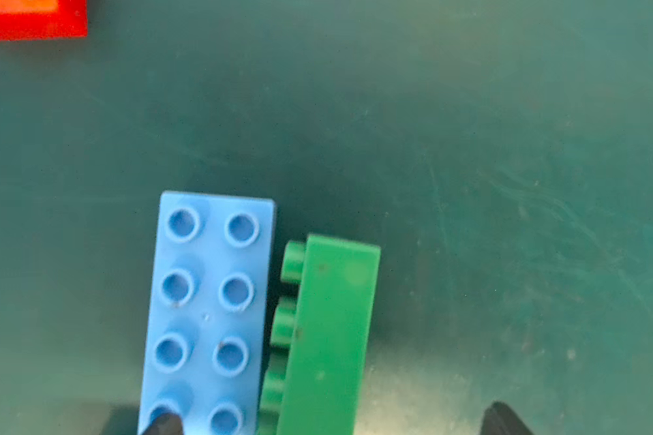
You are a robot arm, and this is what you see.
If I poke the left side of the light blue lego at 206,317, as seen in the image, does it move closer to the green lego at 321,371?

Yes

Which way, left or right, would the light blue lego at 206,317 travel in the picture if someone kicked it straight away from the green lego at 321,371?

Left

